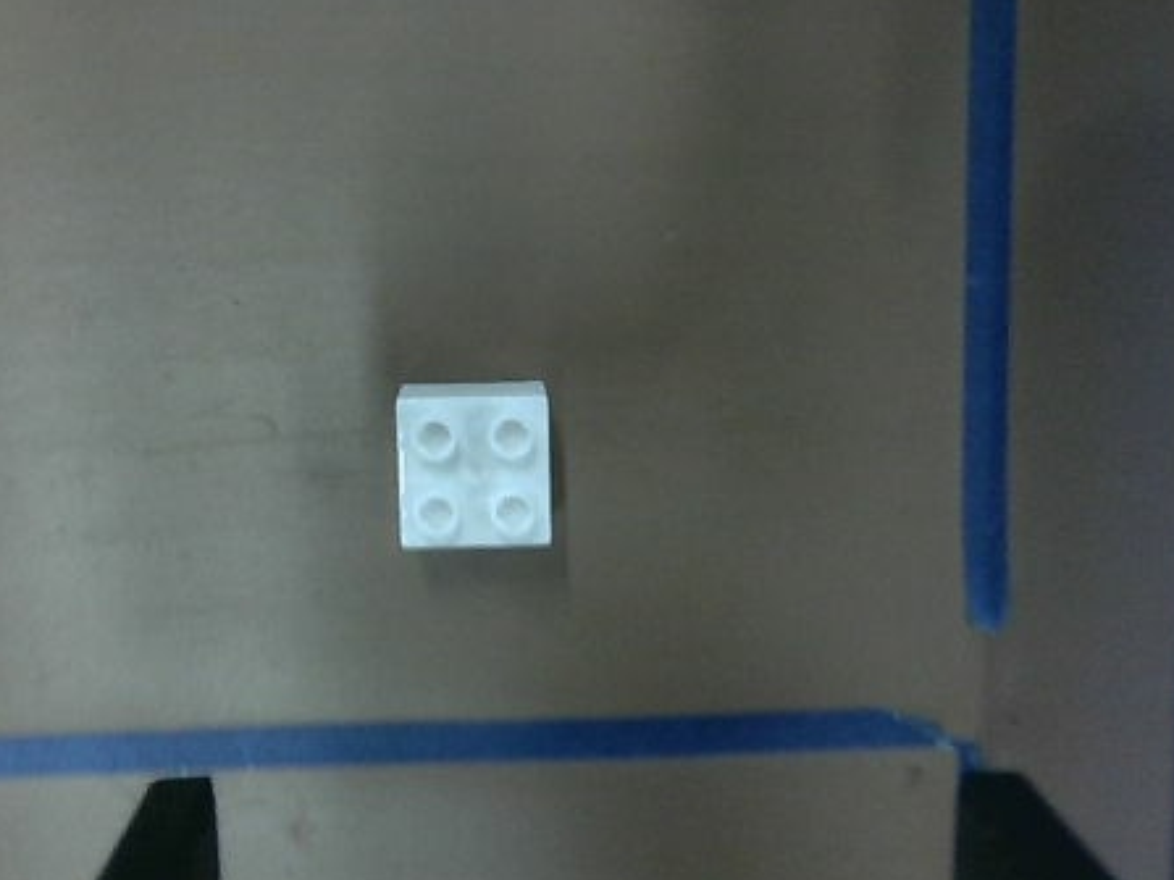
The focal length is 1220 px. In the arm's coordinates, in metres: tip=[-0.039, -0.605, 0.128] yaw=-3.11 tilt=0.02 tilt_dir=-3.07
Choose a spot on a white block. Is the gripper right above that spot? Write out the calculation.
White block: pixel (471, 437)
Spot straight below the gripper: (546, 546)
Error right in the picture ≈ -0.016 m
Error up in the picture ≈ 0.029 m
Picture right, in the arm's axes = (cos(yaw), sin(yaw)) = (cos(-3.11), sin(-3.11)) = (-1.000, -0.032)
Picture up, in the arm's axes = (-sin(yaw), cos(yaw)) = (0.032, -1.000)
Move = error right × picture right + error up × picture up = -0.016 × (-1.000, -0.032) + 0.029 × (0.032, -1.000) = (0.017, -0.028) m
Target = tip + move = (-0.039, -0.605) + (0.017, -0.028) = (-0.022, -0.633) m
Length of the move = √(0.017² + (-0.028)²) = 0.033 m
Lined up (within 0.02 m)? 0.033 ≥ 0.02, so no
